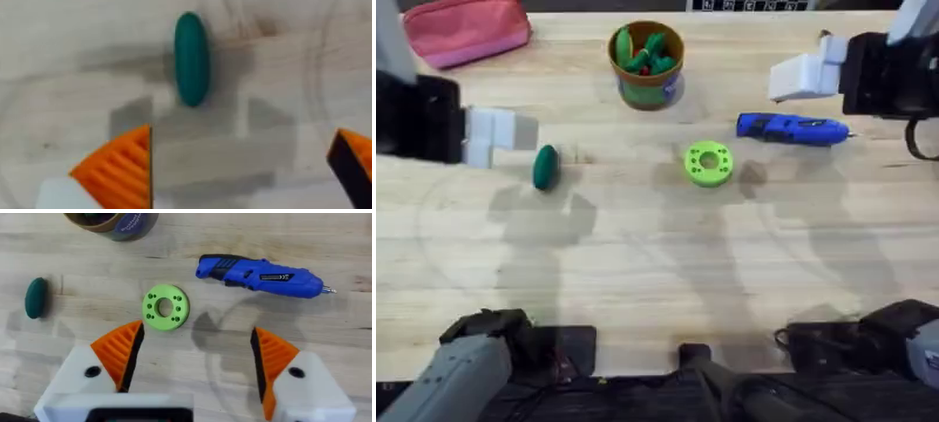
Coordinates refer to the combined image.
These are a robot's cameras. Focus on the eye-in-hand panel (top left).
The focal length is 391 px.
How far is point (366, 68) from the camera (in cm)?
40.1
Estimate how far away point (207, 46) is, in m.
0.38
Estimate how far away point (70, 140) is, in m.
0.41
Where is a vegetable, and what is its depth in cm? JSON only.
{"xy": [191, 56], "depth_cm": 37.6}
